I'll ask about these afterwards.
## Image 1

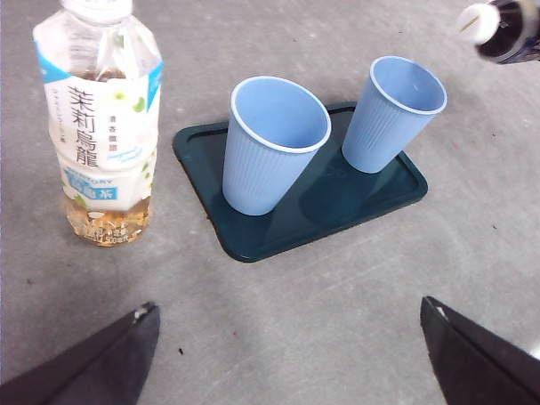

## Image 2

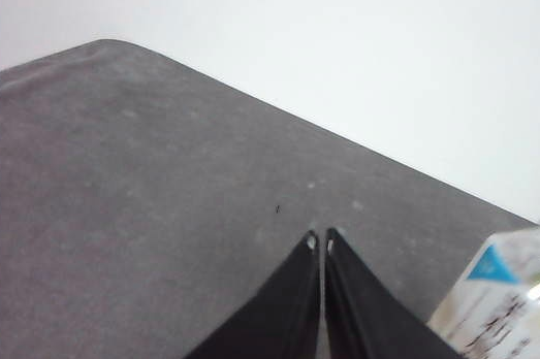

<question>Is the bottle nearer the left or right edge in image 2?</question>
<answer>Right</answer>
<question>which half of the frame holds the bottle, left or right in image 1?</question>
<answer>Left</answer>
